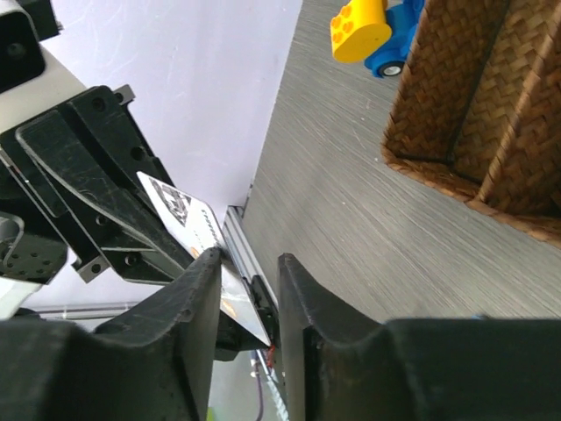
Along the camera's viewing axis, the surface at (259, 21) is 0.637 meters out.
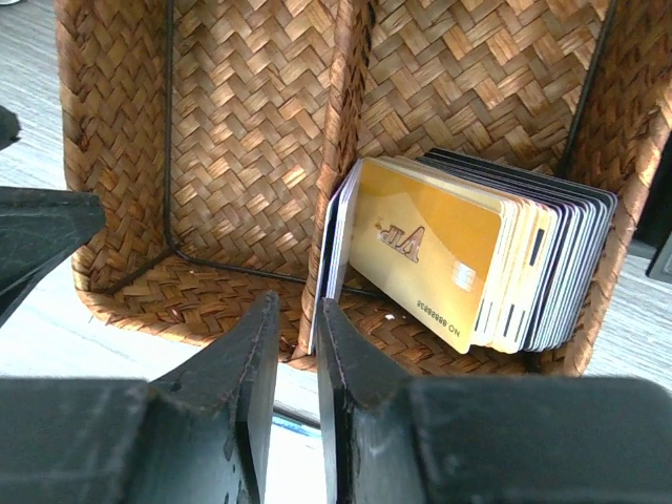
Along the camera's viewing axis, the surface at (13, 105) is 0.238 meters out.
